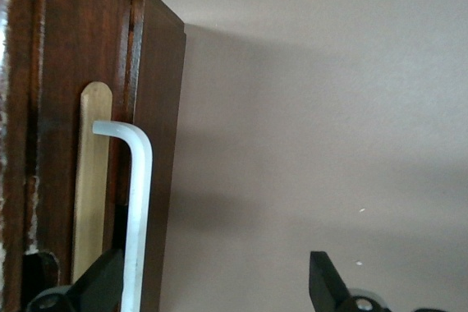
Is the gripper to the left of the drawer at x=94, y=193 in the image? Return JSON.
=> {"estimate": false}
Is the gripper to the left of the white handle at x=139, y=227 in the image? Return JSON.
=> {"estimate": false}
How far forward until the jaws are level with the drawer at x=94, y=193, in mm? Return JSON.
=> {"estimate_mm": 17}
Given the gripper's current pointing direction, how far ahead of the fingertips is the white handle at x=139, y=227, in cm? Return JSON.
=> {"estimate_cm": 1.2}
